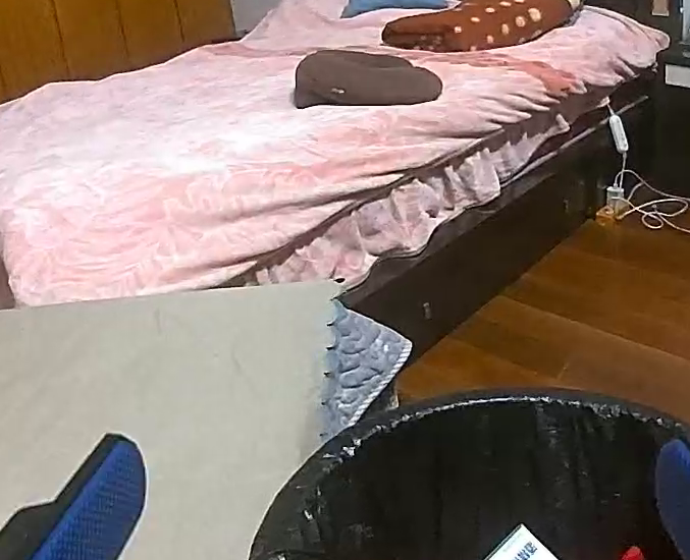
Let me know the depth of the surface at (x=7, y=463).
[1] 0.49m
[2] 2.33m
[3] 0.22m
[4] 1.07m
[1]
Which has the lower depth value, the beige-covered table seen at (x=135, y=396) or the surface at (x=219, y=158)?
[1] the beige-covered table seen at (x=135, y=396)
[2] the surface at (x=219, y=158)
[1]
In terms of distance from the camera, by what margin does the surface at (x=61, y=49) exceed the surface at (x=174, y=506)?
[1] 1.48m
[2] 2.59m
[2]
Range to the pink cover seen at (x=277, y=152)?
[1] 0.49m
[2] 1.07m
[2]
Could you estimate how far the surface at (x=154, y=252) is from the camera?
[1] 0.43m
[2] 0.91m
[2]
